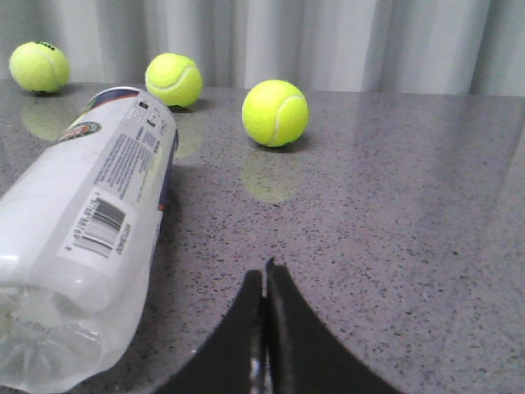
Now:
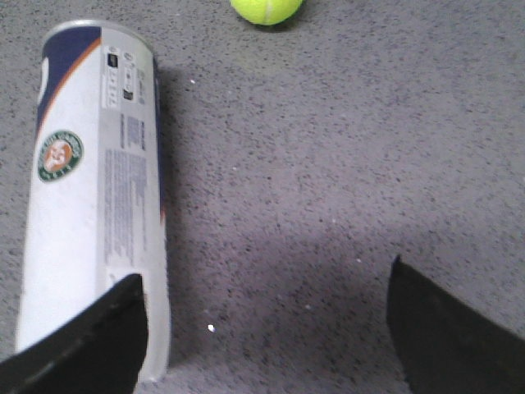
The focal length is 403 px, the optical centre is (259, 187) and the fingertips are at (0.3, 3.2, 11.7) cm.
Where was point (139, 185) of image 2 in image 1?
[145, 165]
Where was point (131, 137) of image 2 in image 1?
[146, 140]
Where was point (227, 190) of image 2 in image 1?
[230, 236]
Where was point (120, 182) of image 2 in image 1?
[128, 152]
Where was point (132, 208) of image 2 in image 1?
[134, 170]
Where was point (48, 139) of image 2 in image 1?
[72, 127]
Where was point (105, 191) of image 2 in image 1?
[112, 150]
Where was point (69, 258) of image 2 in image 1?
[57, 173]
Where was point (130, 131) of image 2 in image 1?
[147, 137]
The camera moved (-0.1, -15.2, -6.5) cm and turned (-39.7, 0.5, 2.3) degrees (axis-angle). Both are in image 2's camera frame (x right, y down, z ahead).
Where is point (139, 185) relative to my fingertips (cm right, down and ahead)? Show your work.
Same point in image 1: (145, 165)
Lens distortion: small
Without the rotation = (145, 165) rotated by (39.7, -0.5, -2.3) degrees = (92, -179)
Shift in y = -179 − 185 = -364 px
Pixels from centre = -179 − 187 = -366 px
Depth = (focal length × move down − pixels from centre × move ahead) / shift = (403 × (-15.2) − (-366) × (-6.5)) / (-364) = (-6125.6 − 2379) / (-364) = -8504.6 / (-364) = 23.4 cm
Right of the camera = (x − centre x) × depth / focal length = (139 − 259) × 23.4 / 403 = -7.0 cm
Down from the camera = (y − centre y) × depth / focal length = (185 − 187) × 23.4 / 403 = -0.1 cm
From the fingertips = (right, down, depth) − fingertips = (-7.0, -0.1, 23.4) − (0.3, 3.2, 11.7) = (-7.3, -3.3, 11.7) cm
Would the fingertips close on that exact spot? no
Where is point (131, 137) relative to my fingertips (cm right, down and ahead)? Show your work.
Same point in image 1: (146, 140)
Lens distortion: small
Without the rotation = (146, 140) rotated by (39.7, -0.5, -2.3) degrees = (82, -228)
Shift in y = -228 − 137 = -365 px
Pixels from centre = -228 − 187 = -415 px
Depth = (focal length × move down − pixels from centre × move ahead) / shift = (403 × (-15.2) − (-415) × (-6.5)) / (-365) = (-6125.6 − 2697.5) / (-365) = -8823.1 / (-365) = 24.2 cm
Right of the camera = (x − centre x) × depth / focal length = (131 − 259) × 24.2 / 403 = -7.7 cm
Down from the camera = (y − centre y) × depth / focal length = (137 − 187) × 24.2 / 403 = -3.0 cm
From the fingertips = (right, down, depth) − fingertips = (-7.7, -3.0, 24.2) − (0.3, 3.2, 11.7) = (-8.0, -6.2, 12.5) cm
Would the fingertips close on that exact spot? no
